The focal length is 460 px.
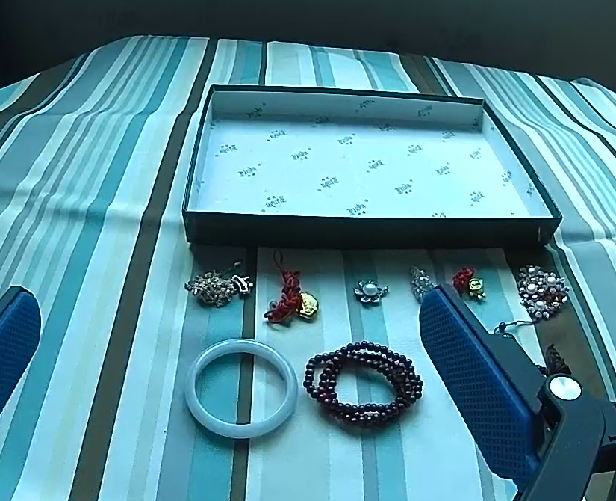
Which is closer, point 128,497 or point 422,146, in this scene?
point 128,497

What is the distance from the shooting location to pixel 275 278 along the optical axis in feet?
1.14

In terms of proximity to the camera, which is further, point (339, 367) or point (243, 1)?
point (243, 1)

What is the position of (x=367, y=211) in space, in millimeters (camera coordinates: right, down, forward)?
(53, -33, 407)

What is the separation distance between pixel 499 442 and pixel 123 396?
0.805 ft

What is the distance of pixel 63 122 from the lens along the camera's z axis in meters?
0.46

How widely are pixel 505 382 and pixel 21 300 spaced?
0.11 metres

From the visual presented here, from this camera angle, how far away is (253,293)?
33.7 cm

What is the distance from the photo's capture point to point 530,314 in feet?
1.12

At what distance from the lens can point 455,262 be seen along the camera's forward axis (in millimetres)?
377

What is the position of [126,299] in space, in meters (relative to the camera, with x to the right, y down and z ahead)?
(-0.130, 0.039, 0.317)

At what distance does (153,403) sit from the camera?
267 mm

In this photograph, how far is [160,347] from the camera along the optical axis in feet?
0.97

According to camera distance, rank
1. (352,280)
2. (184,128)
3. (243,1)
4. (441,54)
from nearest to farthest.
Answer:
(352,280), (184,128), (243,1), (441,54)

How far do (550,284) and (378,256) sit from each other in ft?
0.50

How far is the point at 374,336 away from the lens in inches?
12.66

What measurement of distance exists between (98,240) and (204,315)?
0.12 meters
